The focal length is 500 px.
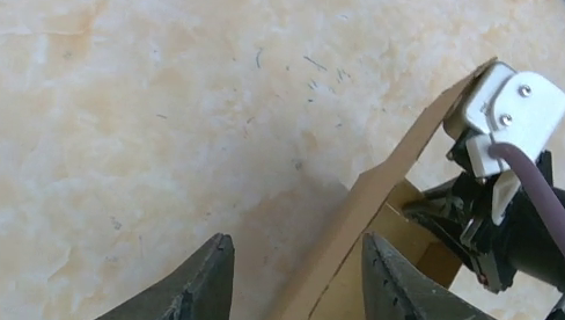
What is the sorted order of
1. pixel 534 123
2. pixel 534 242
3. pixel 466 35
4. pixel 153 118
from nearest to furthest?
1. pixel 534 123
2. pixel 534 242
3. pixel 153 118
4. pixel 466 35

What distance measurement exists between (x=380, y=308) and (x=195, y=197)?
0.290 m

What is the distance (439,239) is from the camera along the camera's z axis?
381 mm

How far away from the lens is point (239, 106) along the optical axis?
424mm

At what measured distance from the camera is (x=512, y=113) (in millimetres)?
241

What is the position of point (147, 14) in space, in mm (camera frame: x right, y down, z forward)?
(-110, -119, 418)

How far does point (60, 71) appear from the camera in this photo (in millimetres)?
379

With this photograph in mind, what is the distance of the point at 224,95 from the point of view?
421mm

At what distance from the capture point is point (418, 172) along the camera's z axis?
1.537 feet

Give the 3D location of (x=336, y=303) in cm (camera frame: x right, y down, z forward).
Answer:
(4.3, 11.4, 39.4)

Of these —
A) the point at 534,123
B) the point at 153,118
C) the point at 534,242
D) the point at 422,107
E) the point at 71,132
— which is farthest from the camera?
the point at 422,107

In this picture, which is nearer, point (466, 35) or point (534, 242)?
point (534, 242)

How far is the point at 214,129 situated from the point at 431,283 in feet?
1.055

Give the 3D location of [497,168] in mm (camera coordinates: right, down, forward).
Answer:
(105, 4, 240)

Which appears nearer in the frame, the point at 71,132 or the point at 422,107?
the point at 71,132

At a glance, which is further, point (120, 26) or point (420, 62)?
point (420, 62)

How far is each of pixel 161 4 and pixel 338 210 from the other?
0.228m

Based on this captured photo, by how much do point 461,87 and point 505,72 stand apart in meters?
0.022

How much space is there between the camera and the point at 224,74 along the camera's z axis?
0.427 metres

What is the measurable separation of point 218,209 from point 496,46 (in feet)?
1.232

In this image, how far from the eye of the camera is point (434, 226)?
14.85 inches

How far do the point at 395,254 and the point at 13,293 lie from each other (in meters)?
0.292

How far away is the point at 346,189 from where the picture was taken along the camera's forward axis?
436 mm
